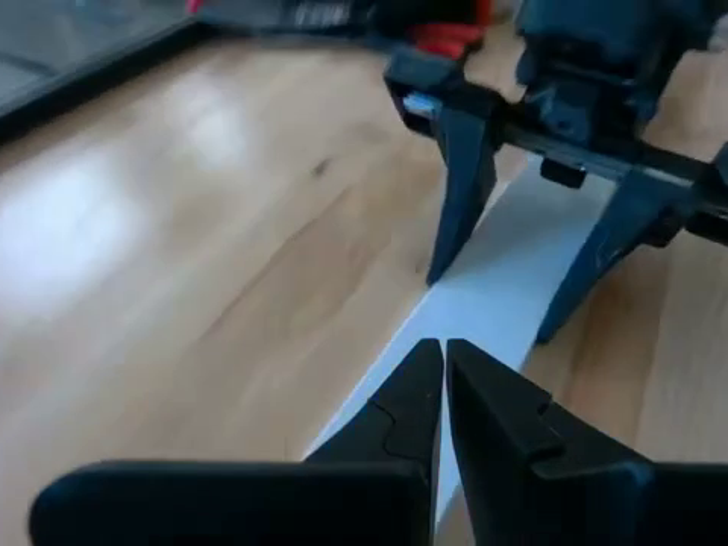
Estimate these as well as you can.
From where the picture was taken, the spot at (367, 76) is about 40.0 cm away.
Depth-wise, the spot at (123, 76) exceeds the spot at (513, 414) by 34.4 cm.
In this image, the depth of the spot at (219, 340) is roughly 22.7 cm.
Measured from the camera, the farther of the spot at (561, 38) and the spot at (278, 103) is the spot at (278, 103).
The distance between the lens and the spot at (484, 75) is 39.2 cm.
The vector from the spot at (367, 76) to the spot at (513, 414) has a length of 37.8 cm.
